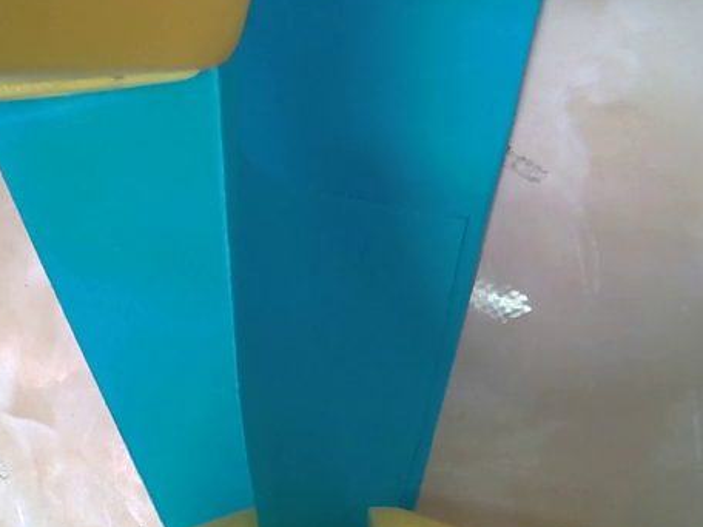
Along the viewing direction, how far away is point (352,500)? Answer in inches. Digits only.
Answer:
3.6
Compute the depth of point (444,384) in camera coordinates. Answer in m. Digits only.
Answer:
0.093
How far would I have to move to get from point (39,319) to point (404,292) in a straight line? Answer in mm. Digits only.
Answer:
84
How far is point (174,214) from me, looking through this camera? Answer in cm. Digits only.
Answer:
11.4
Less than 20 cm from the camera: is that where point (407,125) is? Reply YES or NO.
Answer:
YES
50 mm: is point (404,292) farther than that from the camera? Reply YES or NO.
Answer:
YES
